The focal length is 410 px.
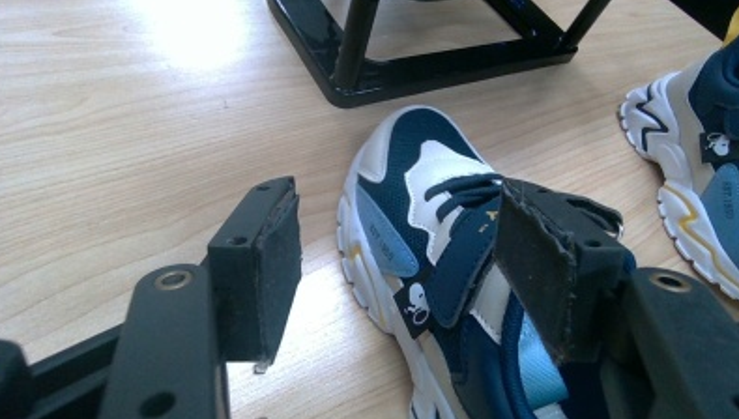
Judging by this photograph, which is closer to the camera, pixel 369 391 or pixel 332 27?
pixel 369 391

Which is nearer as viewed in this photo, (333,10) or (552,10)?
(333,10)

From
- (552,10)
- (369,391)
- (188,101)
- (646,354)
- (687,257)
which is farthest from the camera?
(552,10)

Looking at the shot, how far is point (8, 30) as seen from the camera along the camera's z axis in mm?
249

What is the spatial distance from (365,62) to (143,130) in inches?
6.09

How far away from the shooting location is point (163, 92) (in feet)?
0.83

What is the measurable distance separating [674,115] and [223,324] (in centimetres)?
36.9

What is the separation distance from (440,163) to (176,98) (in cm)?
17.0

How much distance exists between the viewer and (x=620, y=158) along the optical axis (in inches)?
13.09

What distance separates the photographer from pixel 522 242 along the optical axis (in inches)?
3.63

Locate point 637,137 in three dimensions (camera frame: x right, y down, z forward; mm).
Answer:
(228, -61, 342)

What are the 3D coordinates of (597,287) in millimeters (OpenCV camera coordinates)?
(41, 14, 73)

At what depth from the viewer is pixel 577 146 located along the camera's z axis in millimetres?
326

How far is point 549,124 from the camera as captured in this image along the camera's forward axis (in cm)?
33.3

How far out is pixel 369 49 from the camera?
0.33m

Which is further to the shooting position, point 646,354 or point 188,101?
point 188,101

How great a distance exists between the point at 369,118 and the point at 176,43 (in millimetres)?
141

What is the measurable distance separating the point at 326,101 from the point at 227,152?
0.08 metres

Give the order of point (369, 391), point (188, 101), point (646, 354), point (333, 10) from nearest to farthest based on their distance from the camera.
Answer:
point (646, 354)
point (369, 391)
point (188, 101)
point (333, 10)

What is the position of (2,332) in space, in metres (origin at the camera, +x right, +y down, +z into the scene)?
(-0.151, 0.050, 0.166)

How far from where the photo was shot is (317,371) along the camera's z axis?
0.614ft

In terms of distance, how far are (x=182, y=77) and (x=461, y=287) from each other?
0.23 m

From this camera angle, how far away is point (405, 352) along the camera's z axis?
180 millimetres
